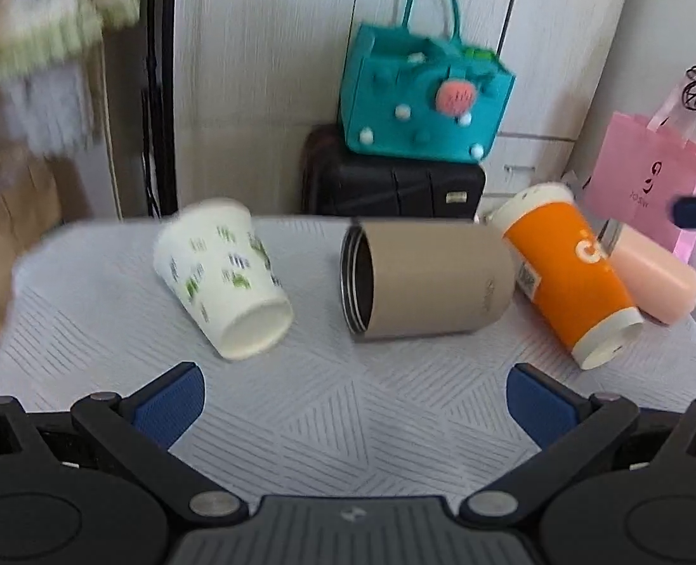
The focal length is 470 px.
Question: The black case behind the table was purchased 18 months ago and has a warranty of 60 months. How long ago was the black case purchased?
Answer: The black case was purchased 18 months ago.

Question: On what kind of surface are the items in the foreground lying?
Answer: A pale, line-patterned cloth surface

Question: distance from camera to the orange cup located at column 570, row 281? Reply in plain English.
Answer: Measured from the camera, the orange cup located at column 570, row 281 is 0.319 metres away.

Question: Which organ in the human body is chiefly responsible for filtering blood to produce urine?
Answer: The kidney

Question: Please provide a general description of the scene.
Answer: Several cups and tumblers lie on their sides on a pale patterned surface, with the jaws of a gripper visible at the bottom. Behind them are a teal bag with small decorations, a black case and a pink bag. Light-coloured cabinet doors form part of the background.

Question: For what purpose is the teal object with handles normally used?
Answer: It is normally used for carrying personal belongings.

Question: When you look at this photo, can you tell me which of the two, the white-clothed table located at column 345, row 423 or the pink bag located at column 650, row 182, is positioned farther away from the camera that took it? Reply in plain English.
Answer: Comparing the white-clothed table located at column 345, row 423 with the pink bag located at column 650, row 182, the object at greater depth is the pink bag.

